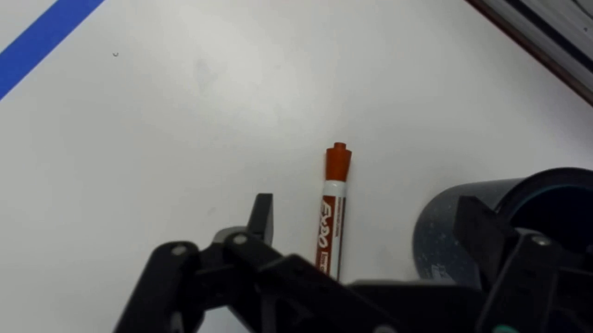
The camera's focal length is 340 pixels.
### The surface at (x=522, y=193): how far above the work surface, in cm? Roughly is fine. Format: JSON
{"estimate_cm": 9}

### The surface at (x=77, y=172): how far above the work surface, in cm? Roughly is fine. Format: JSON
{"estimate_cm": 0}

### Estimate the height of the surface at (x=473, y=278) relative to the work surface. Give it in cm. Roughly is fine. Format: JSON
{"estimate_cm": 8}

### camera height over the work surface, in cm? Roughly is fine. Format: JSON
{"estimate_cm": 25}

